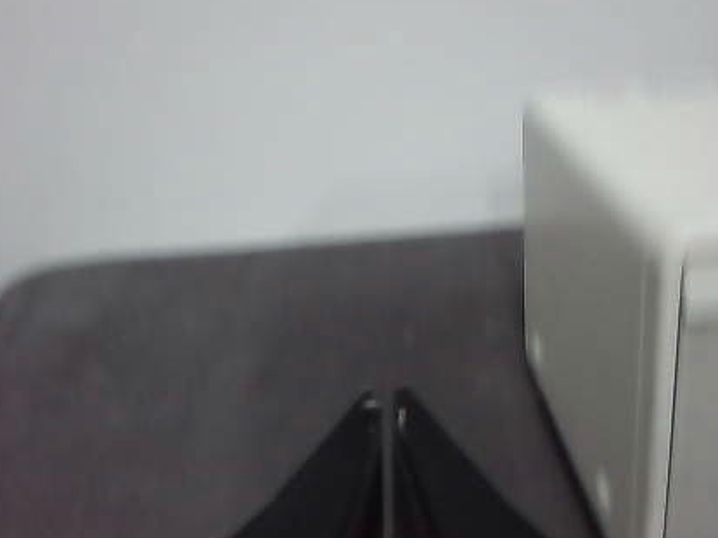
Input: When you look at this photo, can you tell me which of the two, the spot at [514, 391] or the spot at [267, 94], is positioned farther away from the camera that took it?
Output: spot at [267, 94]
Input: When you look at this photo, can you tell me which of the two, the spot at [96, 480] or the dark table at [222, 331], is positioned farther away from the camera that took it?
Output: dark table at [222, 331]
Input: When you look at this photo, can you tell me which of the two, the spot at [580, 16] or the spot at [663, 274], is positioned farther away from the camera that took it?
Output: spot at [580, 16]
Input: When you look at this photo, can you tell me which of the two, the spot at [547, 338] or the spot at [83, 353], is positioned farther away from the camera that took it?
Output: spot at [83, 353]
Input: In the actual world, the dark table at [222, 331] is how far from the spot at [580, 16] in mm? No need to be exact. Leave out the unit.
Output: 419
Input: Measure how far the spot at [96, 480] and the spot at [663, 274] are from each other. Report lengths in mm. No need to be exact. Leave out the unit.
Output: 378
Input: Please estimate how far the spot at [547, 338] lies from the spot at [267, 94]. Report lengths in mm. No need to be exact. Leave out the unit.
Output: 396
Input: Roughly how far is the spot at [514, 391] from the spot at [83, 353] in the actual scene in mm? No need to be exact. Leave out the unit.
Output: 340
